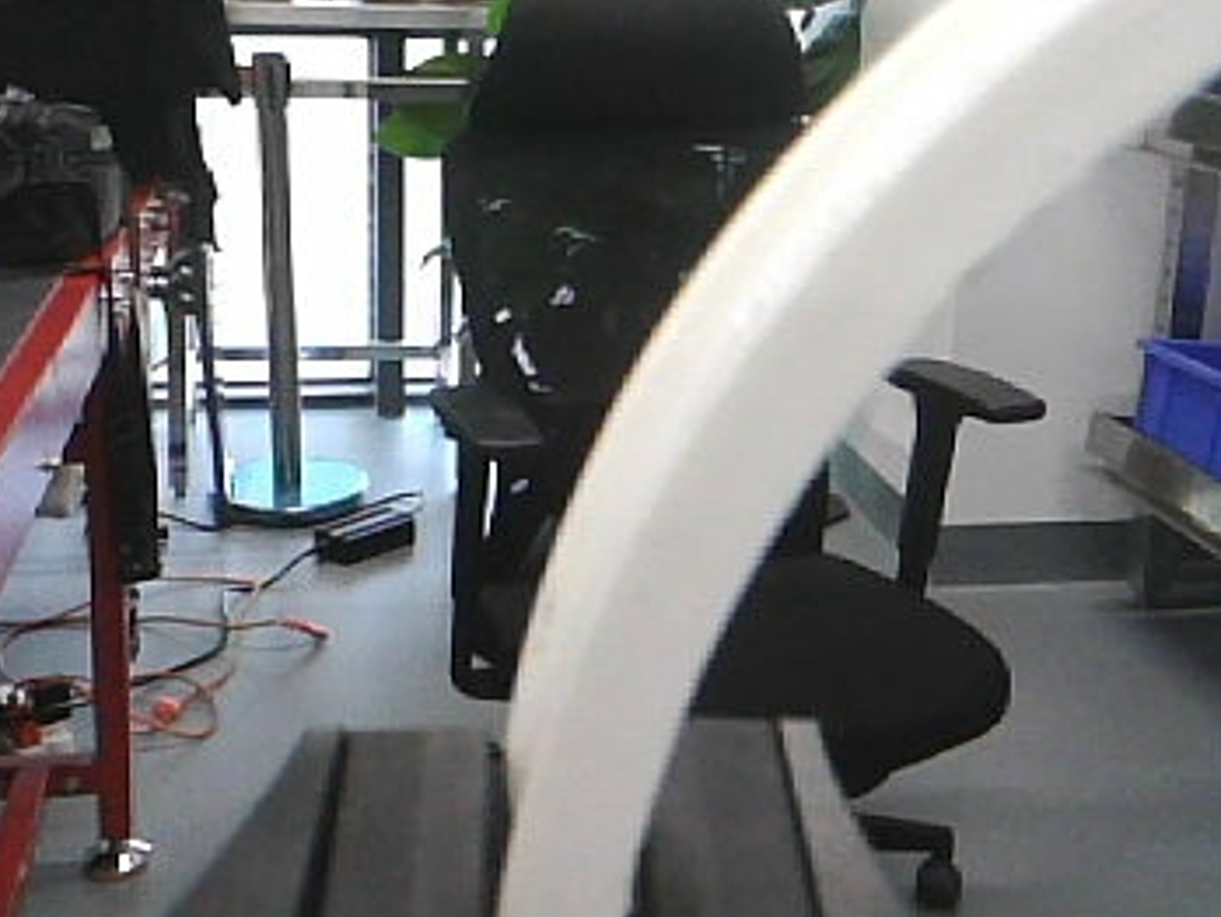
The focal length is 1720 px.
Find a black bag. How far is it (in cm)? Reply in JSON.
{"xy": [43, 197], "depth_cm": 177.8}
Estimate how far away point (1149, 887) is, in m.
2.095
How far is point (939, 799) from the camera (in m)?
2.279
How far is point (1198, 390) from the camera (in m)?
2.496
